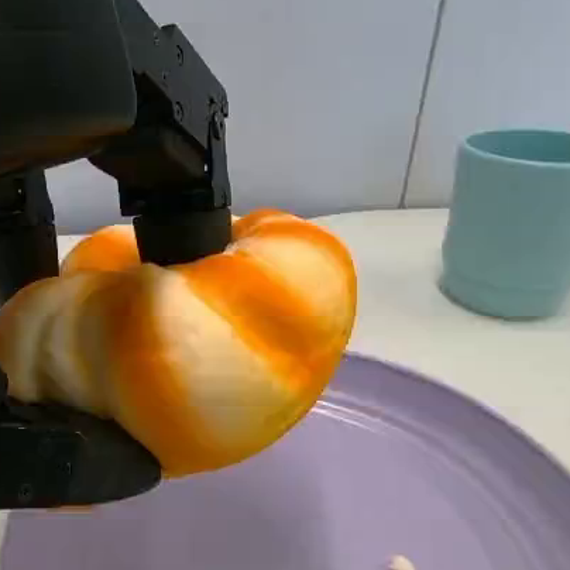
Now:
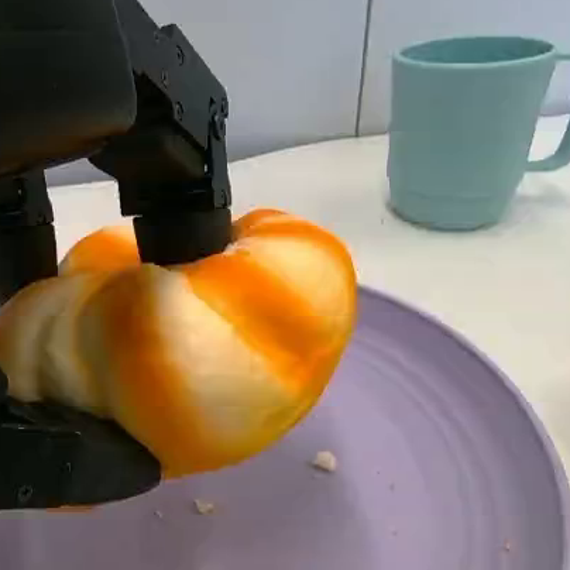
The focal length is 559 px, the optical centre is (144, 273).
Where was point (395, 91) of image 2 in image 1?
[457, 178]
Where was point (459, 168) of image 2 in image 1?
[517, 260]
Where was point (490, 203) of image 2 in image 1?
[545, 295]
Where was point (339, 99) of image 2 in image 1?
[387, 171]
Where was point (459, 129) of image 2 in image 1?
[522, 223]
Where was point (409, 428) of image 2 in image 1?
[482, 534]
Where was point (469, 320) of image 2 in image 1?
[528, 417]
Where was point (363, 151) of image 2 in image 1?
[411, 226]
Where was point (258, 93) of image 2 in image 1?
[309, 160]
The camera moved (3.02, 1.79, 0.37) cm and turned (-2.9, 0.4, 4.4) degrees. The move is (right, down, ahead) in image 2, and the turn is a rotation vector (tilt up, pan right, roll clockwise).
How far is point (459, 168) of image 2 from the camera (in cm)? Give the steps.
Match in image 1: (517, 260)
Lens distortion: too large to triangulate
Depth ≈ 29.1 cm
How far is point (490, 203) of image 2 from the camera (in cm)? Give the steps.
Match in image 1: (545, 295)
Lens distortion: too large to triangulate
Depth ≈ 30.1 cm
